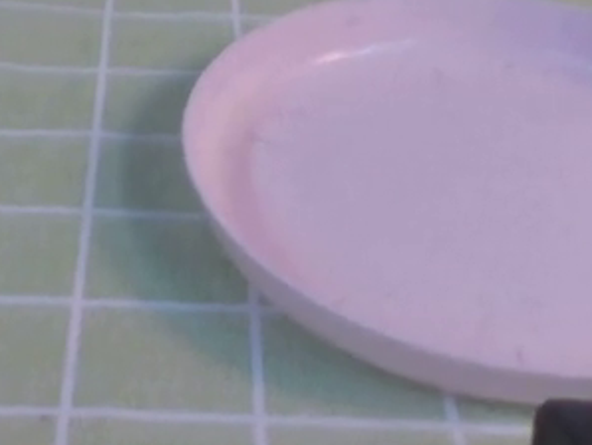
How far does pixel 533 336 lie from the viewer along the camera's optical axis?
322 millimetres

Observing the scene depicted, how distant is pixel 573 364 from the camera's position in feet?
1.04

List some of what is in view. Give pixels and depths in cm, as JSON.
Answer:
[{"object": "pink-lilac plate", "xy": [497, 191], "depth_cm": 37.0}]

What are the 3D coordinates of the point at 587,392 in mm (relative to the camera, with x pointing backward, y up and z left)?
(-294, -40, -68)

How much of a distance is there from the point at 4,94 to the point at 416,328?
0.16 meters

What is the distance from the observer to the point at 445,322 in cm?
32.3

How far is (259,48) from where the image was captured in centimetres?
40.1

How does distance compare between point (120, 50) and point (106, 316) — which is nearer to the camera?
point (106, 316)

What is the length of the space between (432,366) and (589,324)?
0.183ft

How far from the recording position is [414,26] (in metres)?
0.42

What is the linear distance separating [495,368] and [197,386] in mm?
72

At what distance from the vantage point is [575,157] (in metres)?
0.39

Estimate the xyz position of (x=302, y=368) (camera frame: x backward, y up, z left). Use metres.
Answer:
(-0.306, -0.037, -0.002)

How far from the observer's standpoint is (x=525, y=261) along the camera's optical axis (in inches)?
13.62

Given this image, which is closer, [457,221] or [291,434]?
[291,434]

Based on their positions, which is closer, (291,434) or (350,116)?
(291,434)

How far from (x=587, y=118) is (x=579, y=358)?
4.49 inches

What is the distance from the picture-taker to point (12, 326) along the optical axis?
0.31m
